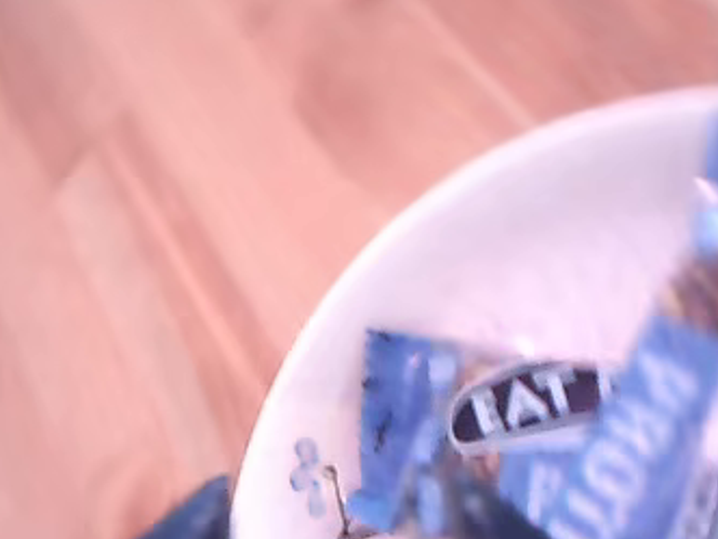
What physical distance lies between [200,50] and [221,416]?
0.403ft

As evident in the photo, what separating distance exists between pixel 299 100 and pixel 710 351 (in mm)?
153

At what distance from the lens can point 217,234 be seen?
0.300 metres

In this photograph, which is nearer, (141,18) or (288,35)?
(288,35)

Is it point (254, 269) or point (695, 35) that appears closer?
point (695, 35)

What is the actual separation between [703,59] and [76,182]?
0.713ft

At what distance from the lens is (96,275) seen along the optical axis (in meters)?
0.330

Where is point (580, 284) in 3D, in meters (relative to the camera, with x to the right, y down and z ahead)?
(0.048, 0.003, 0.214)

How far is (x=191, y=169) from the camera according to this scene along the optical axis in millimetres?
313

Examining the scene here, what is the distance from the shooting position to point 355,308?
220mm

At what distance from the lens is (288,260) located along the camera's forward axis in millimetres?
281

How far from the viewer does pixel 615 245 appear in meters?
0.209

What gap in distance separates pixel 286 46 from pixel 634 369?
0.161 metres

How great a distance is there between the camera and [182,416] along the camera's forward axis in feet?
0.959

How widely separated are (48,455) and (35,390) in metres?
0.025

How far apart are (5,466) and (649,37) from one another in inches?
9.85

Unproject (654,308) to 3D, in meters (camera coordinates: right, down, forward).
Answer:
(0.061, 0.008, 0.206)

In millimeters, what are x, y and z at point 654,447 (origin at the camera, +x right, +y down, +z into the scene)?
(54, 33, 182)

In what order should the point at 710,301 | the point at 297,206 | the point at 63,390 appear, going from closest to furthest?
the point at 710,301, the point at 297,206, the point at 63,390

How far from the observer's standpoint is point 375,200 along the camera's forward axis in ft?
0.878

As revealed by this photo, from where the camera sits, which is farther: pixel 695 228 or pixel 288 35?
pixel 288 35

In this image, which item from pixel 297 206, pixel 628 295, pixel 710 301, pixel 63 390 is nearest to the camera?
pixel 710 301

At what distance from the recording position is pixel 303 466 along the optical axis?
0.226 metres
